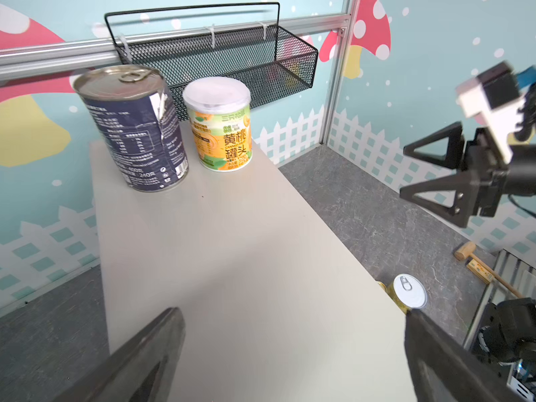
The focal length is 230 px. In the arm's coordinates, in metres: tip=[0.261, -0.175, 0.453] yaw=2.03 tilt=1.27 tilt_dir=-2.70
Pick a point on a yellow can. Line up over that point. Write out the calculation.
Yellow can: pixel (220, 125)
Spot straight below the gripper: (281, 374)
Error right in the picture ≈ -0.077 m
Error up in the picture ≈ 0.203 m
Picture right, in the arm's axes = (cos(yaw), sin(yaw)) = (cos(2.03), sin(2.03)) = (-0.443, 0.896)
Picture up, in the arm's axes = (-sin(yaw), cos(yaw)) = (-0.896, -0.443)
Move = error right × picture right + error up × picture up = -0.077 × (-0.443, 0.896) + 0.203 × (-0.896, -0.443) = (-0.148, -0.159) m
Goal = tip + move = (0.261, -0.175) + (-0.148, -0.159) = (0.113, -0.334) m
Distance to move = √((-0.148)² + (-0.159)²) = 0.217 m
Lined up already (within 0.02 m)? 0.217 ≥ 0.02, so no
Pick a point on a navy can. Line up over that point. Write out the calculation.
Navy can: pixel (137, 128)
Spot straight below the gripper: (281, 374)
Error right in the picture ≈ -0.145 m
Error up in the picture ≈ 0.164 m
Picture right, in the arm's axes = (cos(yaw), sin(yaw)) = (cos(2.03), sin(2.03)) = (-0.443, 0.896)
Picture up, in the arm's axes = (-sin(yaw), cos(yaw)) = (-0.896, -0.443)
Move = error right × picture right + error up × picture up = -0.145 × (-0.443, 0.896) + 0.164 × (-0.896, -0.443) = (-0.083, -0.203) m
Goal = tip + move = (0.261, -0.175) + (-0.083, -0.203) = (0.178, -0.378) m
Distance to move = √((-0.083)² + (-0.203)²) = 0.219 m
Lined up already (within 0.02 m)? 0.219 ≥ 0.02, so no
